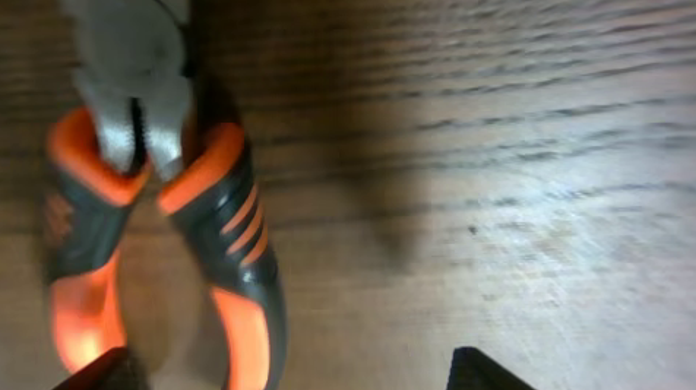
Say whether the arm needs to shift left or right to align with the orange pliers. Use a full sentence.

Aligning the TCP with the orange pliers requires a shift to the left.

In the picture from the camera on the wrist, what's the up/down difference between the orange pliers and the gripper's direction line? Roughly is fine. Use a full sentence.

Viewed through the wrist-mounted camera, the orange pliers are displaced vertically from the gripper's boresight by 2 in up.

